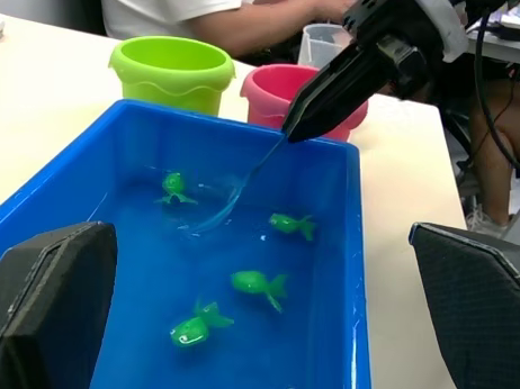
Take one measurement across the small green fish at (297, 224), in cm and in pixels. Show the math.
Physical span ≈ 3.3 cm
Edges: (273, 216), (313, 230)
Span in the image = √((313 - 273)² + (230 - 216)²) = 42 px
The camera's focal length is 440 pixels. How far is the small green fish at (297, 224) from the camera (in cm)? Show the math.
Depth = focal length · physical span / span in the image = 440 · 3.3 / 42 = 34.6 cm
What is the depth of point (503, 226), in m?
1.41
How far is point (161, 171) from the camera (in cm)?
36.6
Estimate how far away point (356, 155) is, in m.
0.29
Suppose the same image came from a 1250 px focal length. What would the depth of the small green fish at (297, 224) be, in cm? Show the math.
Depth = focal length · physical span / span in the image = 1250 · 3.3 / 42 = 98.2 cm
